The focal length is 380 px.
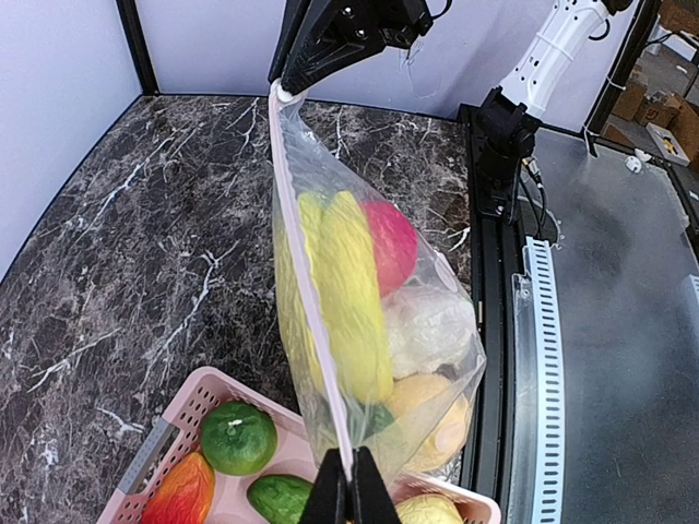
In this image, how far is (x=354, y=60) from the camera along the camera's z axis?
22.7cm

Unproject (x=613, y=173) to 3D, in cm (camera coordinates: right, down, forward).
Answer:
(55.7, -18.5, 61.0)

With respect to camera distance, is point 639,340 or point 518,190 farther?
point 518,190

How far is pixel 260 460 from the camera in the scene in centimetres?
30.1

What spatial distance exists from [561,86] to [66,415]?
97.3cm

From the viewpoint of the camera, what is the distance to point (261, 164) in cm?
57.8

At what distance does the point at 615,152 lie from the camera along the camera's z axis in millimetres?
652

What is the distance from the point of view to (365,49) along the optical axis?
22.4 cm

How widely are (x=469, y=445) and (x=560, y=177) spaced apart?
497mm

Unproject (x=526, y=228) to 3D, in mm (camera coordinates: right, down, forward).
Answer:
(282, -53, 517)

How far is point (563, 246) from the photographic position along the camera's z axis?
0.499 m

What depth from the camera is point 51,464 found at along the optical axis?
308 mm

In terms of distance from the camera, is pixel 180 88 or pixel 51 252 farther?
pixel 180 88

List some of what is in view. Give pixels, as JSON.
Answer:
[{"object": "zipper", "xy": [303, 274]}]

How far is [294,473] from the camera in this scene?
1.074 feet

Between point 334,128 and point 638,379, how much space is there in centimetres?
62.8

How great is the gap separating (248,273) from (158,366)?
0.161 metres

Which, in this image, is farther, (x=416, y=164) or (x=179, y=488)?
(x=416, y=164)
